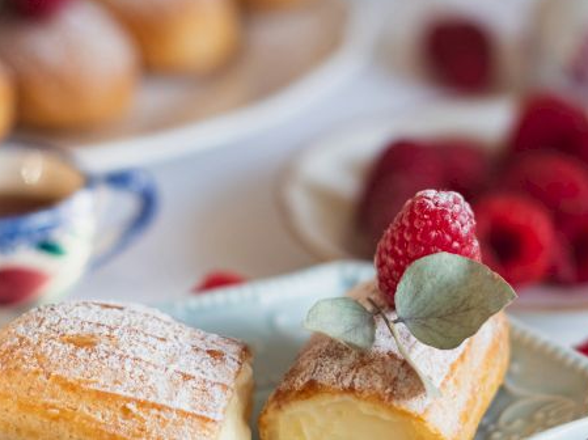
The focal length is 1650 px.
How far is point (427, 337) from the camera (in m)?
0.355
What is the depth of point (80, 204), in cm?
46.6
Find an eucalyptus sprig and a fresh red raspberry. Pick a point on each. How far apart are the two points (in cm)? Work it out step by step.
Eucalyptus sprig: pixel (421, 308), depth ≈ 35.5 cm
Fresh red raspberry: pixel (424, 235), depth ≈ 36.1 cm
Difference in the image plane ≈ 1.6 cm
Depth difference = 36.1 - 35.5 = 0.6 cm
Straight-line distance = √(difference in the image plane² + depth difference²) = √(1.6² + 0.6²) = 1.7 cm
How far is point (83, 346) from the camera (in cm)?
35.9
